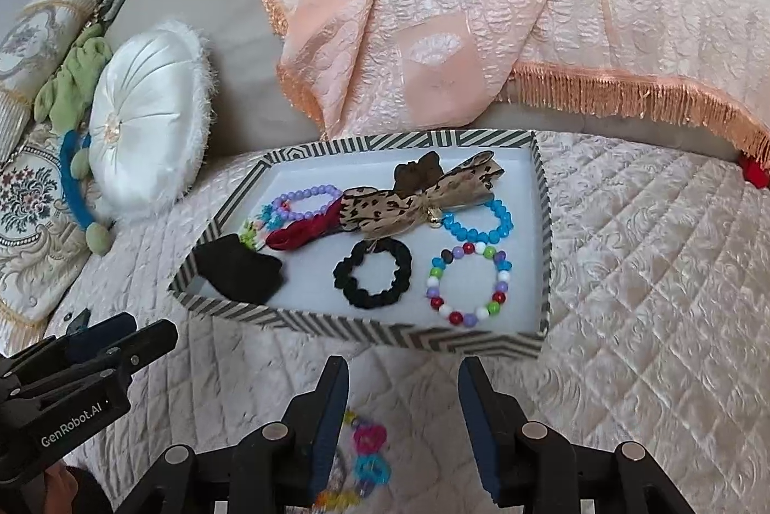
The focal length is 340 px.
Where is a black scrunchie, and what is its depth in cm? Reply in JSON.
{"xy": [356, 296], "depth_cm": 25.6}
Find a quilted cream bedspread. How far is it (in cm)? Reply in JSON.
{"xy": [661, 301], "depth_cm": 19.7}
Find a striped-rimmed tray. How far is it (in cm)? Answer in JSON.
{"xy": [439, 338], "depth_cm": 20.1}
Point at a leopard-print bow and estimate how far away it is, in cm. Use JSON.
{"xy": [381, 214], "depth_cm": 27.8}
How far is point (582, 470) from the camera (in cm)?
6.4
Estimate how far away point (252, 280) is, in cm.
27.6
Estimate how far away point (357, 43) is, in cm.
34.0
